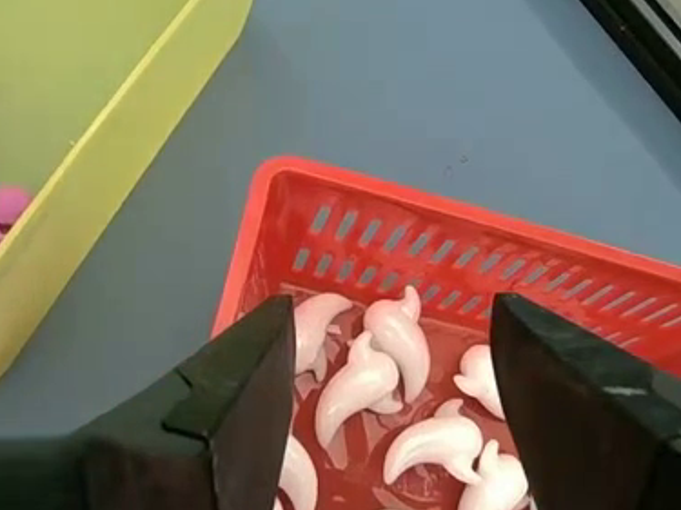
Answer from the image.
**Which side, left or right, should the arm veer to avoid clipping the yellow bin near <62, 22>? Answer in JSON.**
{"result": "right"}

**Sorting the image centre and the yellow bin near <62, 22> by x ascending, which comes first, the object or the centre? Answer in JSON.**
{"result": "the object"}

